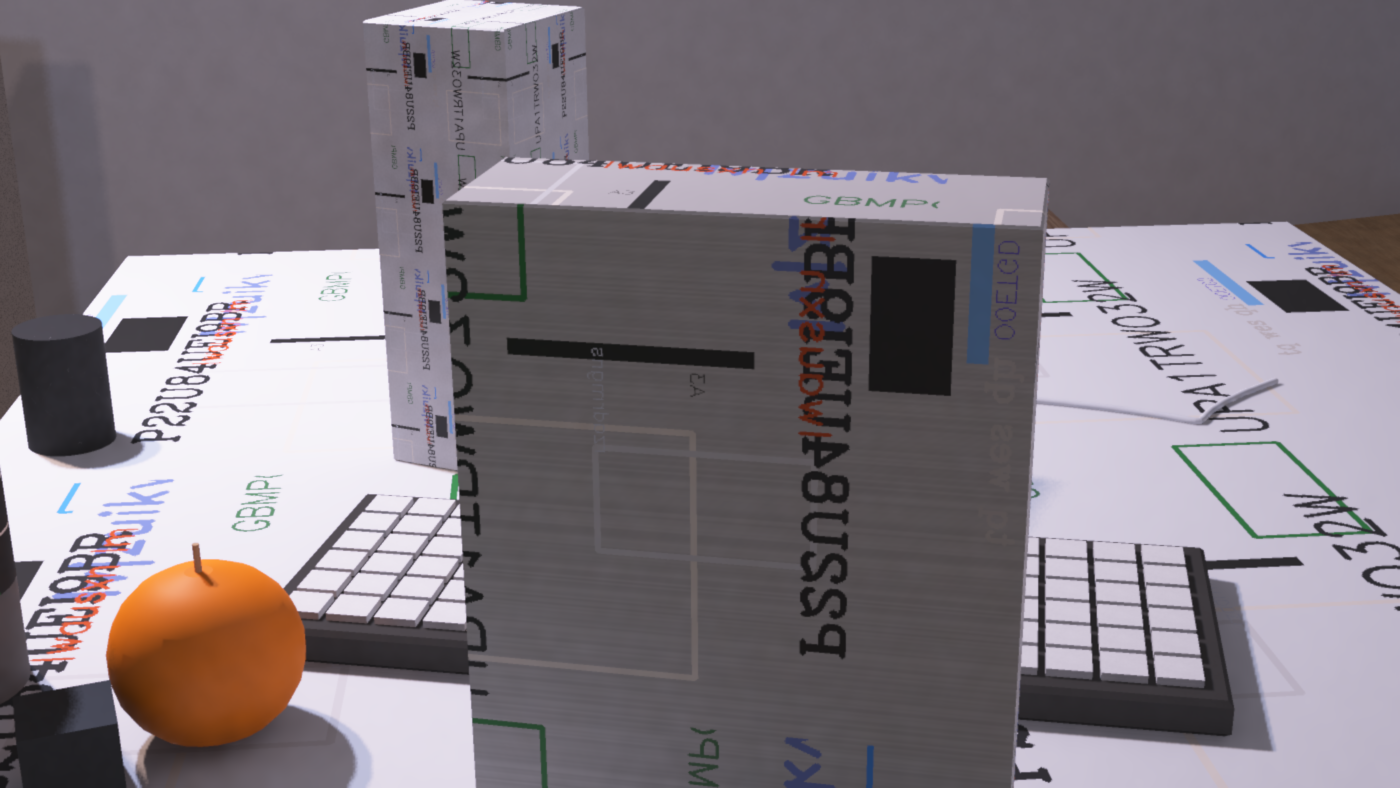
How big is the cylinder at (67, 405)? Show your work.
Actual size ~ 6.8 cm
Edges: (55, 315), (75, 454)
Size in pixels = sqrt((75 - 55)**2 + (454 - 315)**2) = 140 px
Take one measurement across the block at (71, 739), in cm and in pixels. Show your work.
Actual size ~ 3.0 cm
Edges: (17, 747), (118, 733)
Size in pixels = sqrt((118 - 17)**2 + (747 - 733)**2) = 102 px
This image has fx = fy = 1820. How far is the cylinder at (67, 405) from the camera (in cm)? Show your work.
Depth = focal length * actual size / size in pixels = 1820 * 6.8 / 140 = 88.4 cm
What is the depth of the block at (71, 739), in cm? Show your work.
Depth = focal length * actual size / size in pixels = 1820 * 3.0 / 102 = 53.5 cm
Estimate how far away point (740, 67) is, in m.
4.156
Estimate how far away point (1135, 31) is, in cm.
446.3
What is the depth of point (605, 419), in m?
0.506
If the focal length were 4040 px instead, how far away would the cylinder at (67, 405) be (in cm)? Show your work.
Depth = focal length * actual size / size in pixels = 4040 * 6.8 / 140 = 196.2 cm
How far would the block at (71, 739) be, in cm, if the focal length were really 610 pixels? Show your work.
Depth = focal length * actual size / size in pixels = 610 * 3.0 / 102 = 17.9 cm
